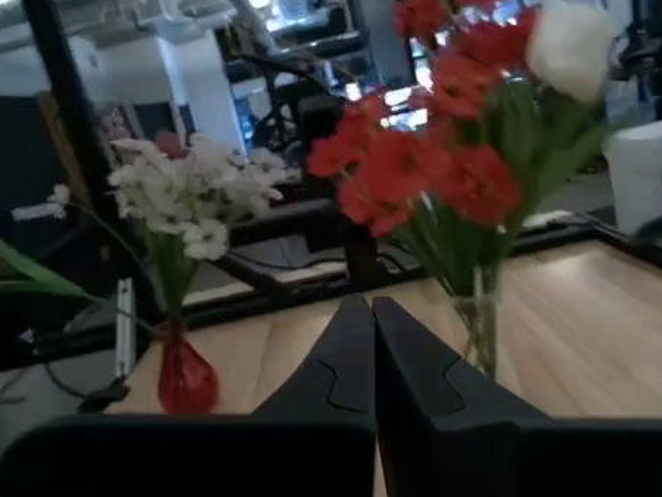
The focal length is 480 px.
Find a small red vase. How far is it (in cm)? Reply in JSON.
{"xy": [189, 385], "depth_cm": 52.5}
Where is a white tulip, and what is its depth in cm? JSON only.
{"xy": [572, 39], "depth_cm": 23.9}
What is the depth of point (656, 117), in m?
4.23
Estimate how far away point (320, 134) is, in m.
0.60
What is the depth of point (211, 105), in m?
5.54
